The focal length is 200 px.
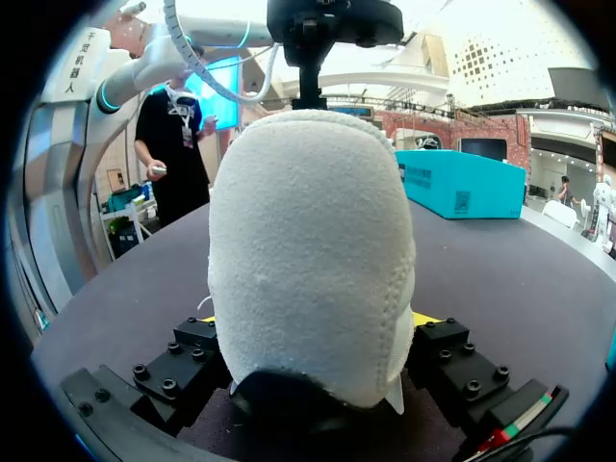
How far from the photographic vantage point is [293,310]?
43 millimetres

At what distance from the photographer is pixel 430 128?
16.761 feet

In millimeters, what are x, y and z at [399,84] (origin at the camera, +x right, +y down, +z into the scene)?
(2396, -4715, 4625)

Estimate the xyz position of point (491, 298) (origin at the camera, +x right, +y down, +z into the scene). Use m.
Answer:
(0.162, 0.060, 0.137)

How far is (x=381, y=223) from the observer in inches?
1.76

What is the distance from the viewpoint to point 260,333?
4.4cm

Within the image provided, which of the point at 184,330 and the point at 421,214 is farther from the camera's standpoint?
the point at 421,214

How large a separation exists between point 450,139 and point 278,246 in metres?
7.195

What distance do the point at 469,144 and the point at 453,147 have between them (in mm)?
577

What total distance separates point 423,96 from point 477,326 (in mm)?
7159

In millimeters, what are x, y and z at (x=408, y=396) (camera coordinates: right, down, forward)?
(48, 89, 80)

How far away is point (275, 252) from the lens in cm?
4.3

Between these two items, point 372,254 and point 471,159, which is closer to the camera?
point 372,254

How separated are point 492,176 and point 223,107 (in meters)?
1.580

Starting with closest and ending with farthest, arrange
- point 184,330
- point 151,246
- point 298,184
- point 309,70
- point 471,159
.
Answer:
point 298,184
point 184,330
point 309,70
point 151,246
point 471,159

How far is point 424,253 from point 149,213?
2.187 meters

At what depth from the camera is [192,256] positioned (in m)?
0.246

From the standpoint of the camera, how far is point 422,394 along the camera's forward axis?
0.078m

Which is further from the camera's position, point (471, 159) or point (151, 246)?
point (471, 159)

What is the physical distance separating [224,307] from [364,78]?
6.734m

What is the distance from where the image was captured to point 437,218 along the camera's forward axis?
1.213 feet

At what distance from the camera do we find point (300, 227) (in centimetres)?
4.3

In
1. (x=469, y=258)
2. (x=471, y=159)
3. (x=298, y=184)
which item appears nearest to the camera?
(x=298, y=184)
